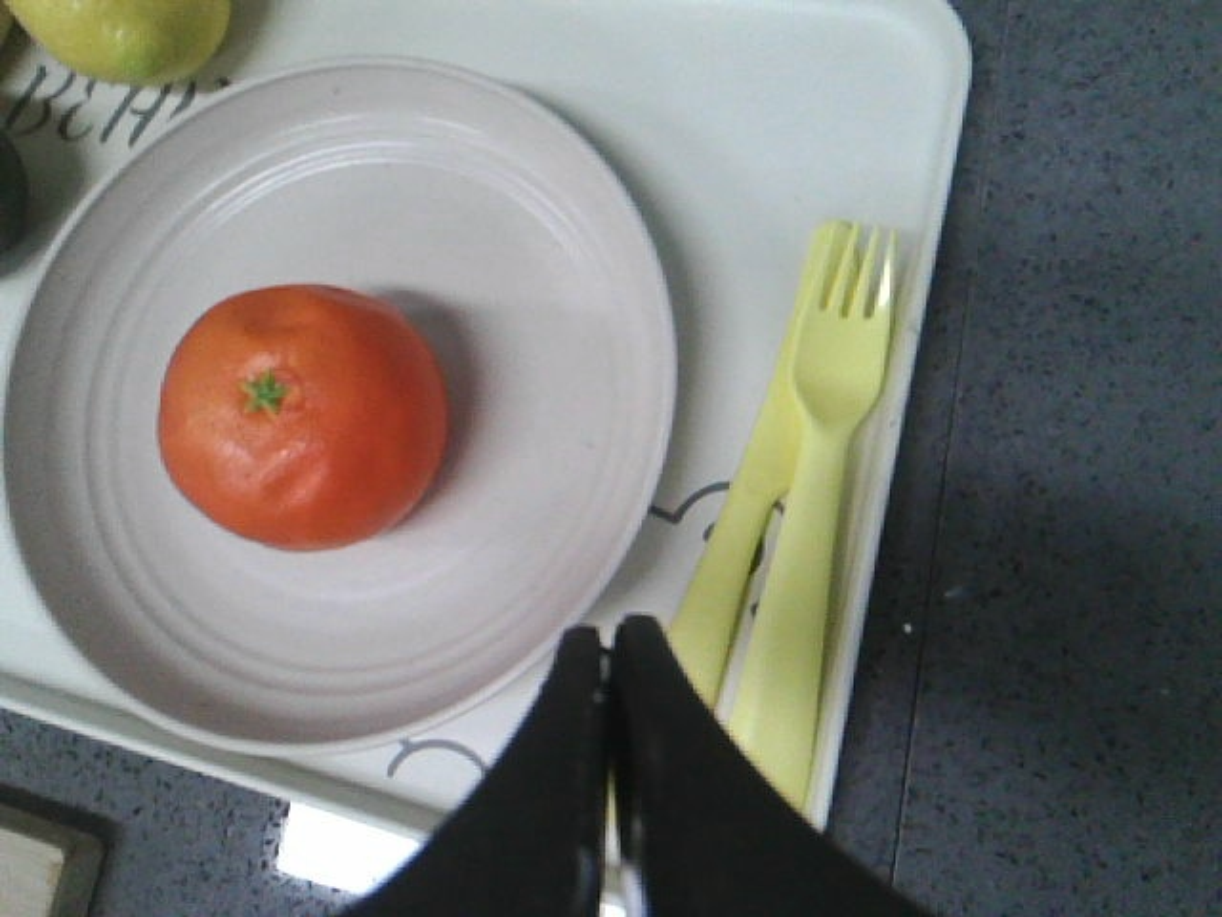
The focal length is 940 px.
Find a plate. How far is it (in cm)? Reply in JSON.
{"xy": [413, 182], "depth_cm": 29.6}
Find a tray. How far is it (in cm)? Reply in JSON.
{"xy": [753, 123], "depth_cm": 27.9}
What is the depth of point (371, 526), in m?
0.24
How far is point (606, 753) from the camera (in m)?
0.09
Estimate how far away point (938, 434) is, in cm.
25.3
